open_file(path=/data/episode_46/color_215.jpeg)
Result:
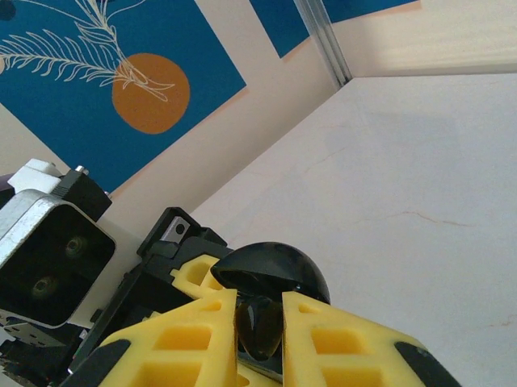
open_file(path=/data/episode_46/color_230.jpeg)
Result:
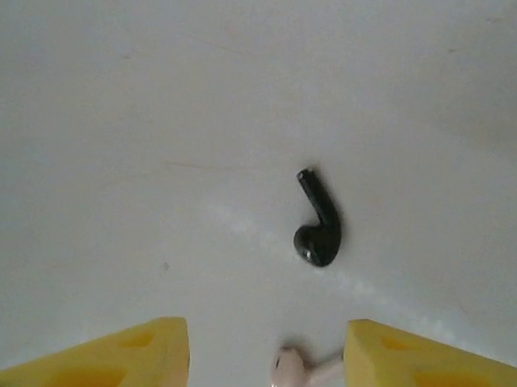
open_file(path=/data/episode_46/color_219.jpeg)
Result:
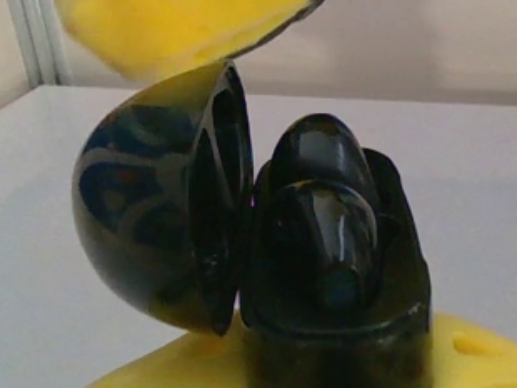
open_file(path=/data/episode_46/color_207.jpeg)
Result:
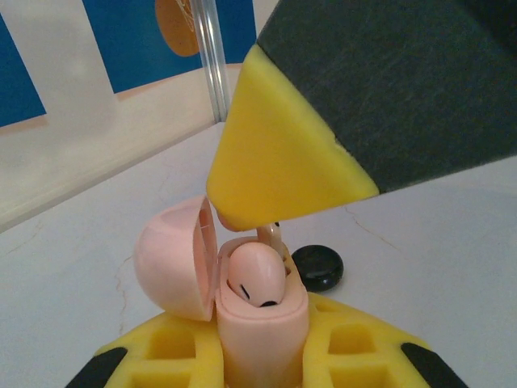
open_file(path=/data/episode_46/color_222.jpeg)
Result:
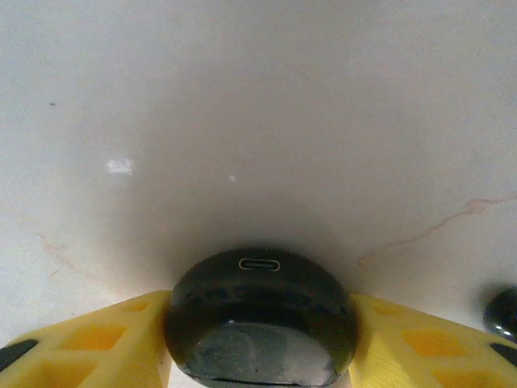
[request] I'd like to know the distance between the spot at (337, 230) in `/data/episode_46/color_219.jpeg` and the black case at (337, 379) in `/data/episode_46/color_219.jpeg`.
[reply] about 0.014 m
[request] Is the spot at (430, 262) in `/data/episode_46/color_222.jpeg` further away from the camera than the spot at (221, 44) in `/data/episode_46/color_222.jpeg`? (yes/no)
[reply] yes
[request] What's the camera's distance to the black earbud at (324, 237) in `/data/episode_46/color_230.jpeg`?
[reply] about 0.151 m
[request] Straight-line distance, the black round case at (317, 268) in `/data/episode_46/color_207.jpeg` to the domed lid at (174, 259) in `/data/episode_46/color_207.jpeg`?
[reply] about 0.230 m
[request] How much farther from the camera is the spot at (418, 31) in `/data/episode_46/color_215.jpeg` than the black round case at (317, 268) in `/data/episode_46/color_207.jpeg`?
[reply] 0.306 m
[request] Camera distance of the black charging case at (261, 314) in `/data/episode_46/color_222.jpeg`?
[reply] about 0.068 m
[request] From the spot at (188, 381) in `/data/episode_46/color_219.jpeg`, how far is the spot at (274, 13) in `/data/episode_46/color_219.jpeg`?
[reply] about 0.090 m
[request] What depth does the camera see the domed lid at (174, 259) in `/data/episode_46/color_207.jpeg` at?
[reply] about 0.062 m
